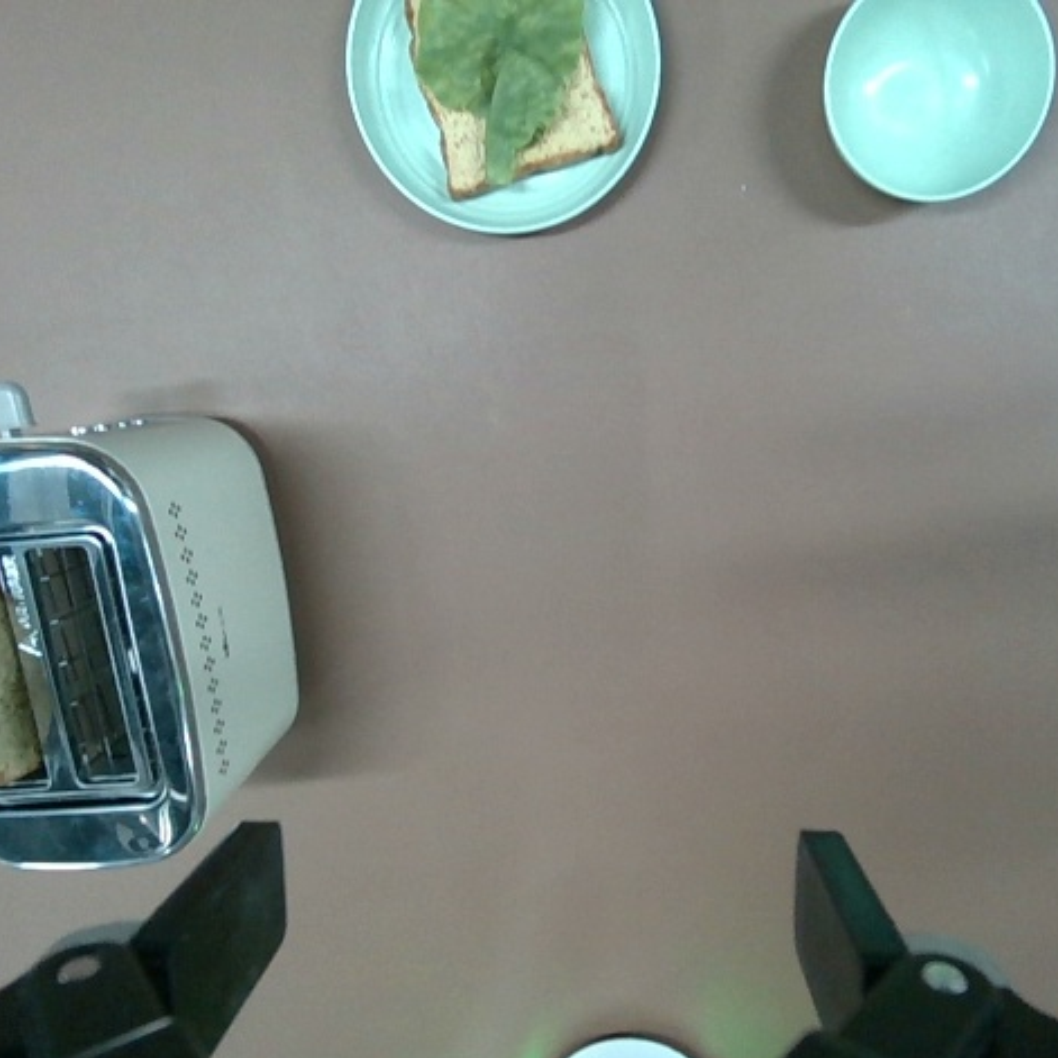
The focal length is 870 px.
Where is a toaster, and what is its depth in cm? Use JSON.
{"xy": [126, 540], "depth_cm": 45.8}
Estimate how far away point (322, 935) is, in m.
0.714
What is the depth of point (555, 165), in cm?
56.4
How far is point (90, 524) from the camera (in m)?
0.455
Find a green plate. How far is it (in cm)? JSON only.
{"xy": [396, 124], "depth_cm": 56.5}
